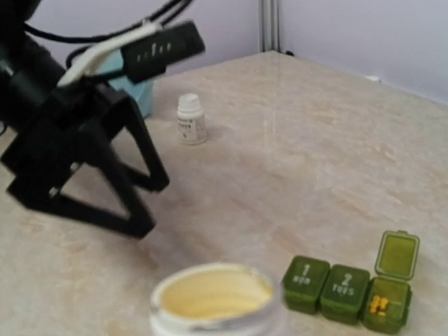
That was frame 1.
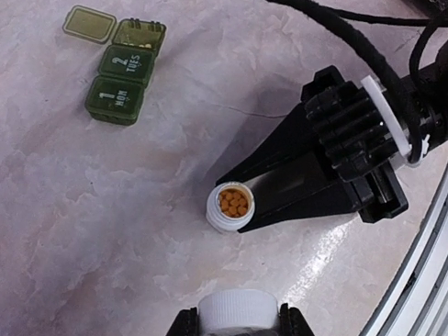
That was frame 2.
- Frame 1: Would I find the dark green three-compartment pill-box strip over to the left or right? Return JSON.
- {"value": "right"}
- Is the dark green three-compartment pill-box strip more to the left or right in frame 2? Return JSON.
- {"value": "left"}
